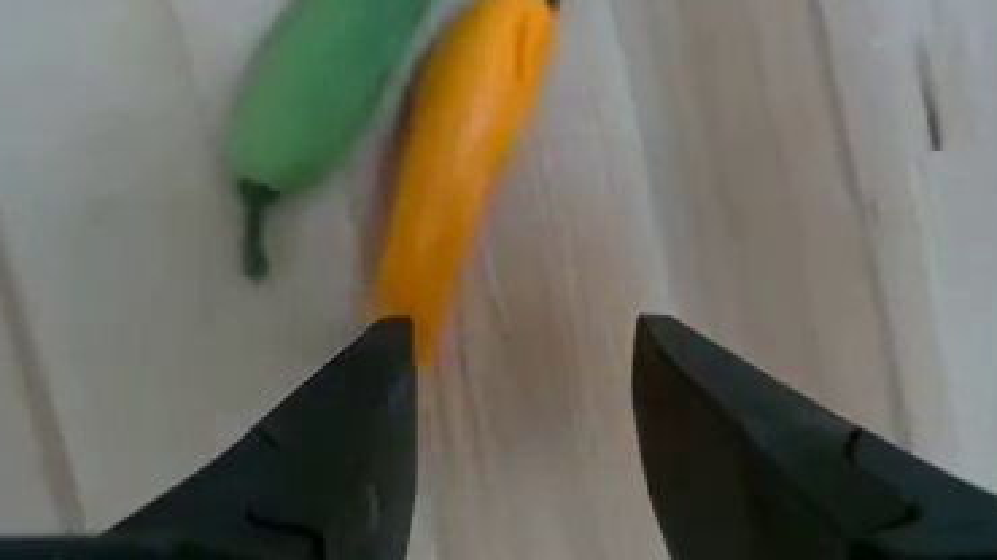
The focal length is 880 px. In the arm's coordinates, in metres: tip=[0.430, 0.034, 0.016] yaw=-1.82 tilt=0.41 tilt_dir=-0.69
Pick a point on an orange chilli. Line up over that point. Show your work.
Orange chilli: pixel (459, 162)
Where the gripper would land: (496, 342)
Error right in the image ~ -0.008 m
Error up in the image ~ 0.024 m
Image right, in the arm's axes = (cos(yaw), sin(yaw)) = (cos(-1.82), sin(-1.82)) = (-0.247, -0.969)
Image up, in the arm's axes = (-sin(yaw), cos(yaw)) = (0.969, -0.247)
Move = error right * image right + error up * image up = -0.008 * (-0.247, -0.969) + 0.024 * (0.969, -0.247) = (0.025, 0.002) m
New position = tip + move = (0.430, 0.034) + (0.025, 0.002) = (0.455, 0.036) m
Length of the move = sqrt(0.025**2 + 0.002**2) = 0.025 m
Lined up before moving (within 0.02 m)? 0.025 >= 0.02, so no
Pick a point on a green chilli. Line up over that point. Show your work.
Green chilli: pixel (359, 17)
Where the gripper would land: (496, 342)
Error right in the image ~ -0.021 m
Error up in the image ~ 0.042 m
Image right, in the arm's axes = (cos(yaw), sin(yaw)) = (cos(-1.82), sin(-1.82)) = (-0.247, -0.969)
Image up, in the arm's axes = (-sin(yaw), cos(yaw)) = (0.969, -0.247)
Move = error right * image right + error up * image up = -0.021 * (-0.247, -0.969) + 0.042 * (0.969, -0.247) = (0.046, 0.010) m
New position = tip + move = (0.430, 0.034) + (0.046, 0.010) = (0.476, 0.044) m
Length of the move = sqrt(0.046**2 + 0.010**2) = 0.047 m
Lined up before moving (within 0.02 m)? 0.047 >= 0.02, so no
